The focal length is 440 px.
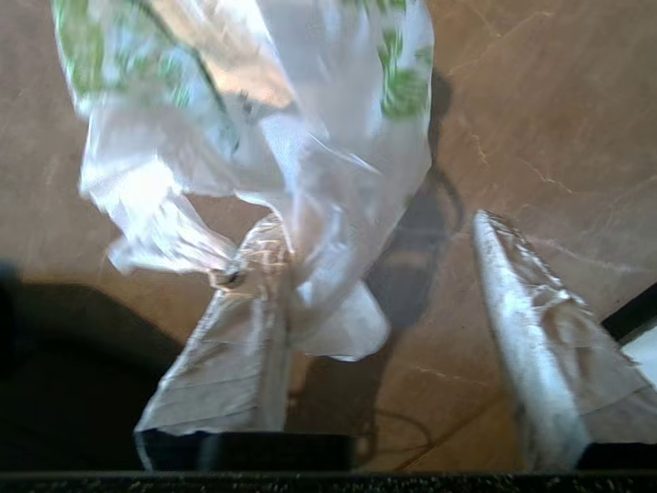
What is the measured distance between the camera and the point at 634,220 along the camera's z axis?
0.54 meters

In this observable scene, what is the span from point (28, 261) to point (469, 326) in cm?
54.1

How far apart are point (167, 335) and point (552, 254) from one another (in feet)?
1.64

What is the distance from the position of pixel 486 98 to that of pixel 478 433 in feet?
1.71

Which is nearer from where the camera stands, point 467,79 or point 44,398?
point 44,398

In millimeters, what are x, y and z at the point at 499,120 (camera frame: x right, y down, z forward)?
(185, -136, 471)

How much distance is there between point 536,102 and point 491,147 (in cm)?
6.5

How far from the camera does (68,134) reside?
0.45 meters

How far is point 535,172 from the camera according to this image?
0.50 m

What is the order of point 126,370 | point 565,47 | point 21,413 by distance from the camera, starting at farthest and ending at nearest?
point 126,370
point 565,47
point 21,413

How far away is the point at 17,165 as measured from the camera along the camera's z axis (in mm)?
460

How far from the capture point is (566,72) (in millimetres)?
453

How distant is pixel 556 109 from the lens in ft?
1.54

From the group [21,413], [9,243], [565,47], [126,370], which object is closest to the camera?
[21,413]

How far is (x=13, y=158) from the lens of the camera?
457 mm

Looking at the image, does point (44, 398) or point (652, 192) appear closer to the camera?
point (44, 398)

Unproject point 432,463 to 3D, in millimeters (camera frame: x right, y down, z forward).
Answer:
(174, 366, 733)

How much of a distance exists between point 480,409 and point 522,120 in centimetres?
43.7

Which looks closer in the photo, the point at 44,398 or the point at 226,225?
the point at 44,398

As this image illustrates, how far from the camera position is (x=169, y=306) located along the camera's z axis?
21.56 inches

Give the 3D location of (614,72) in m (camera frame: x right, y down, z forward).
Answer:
(0.305, -0.186, 0.455)

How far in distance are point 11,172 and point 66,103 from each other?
98 millimetres

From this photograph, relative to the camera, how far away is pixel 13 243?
1.630 feet
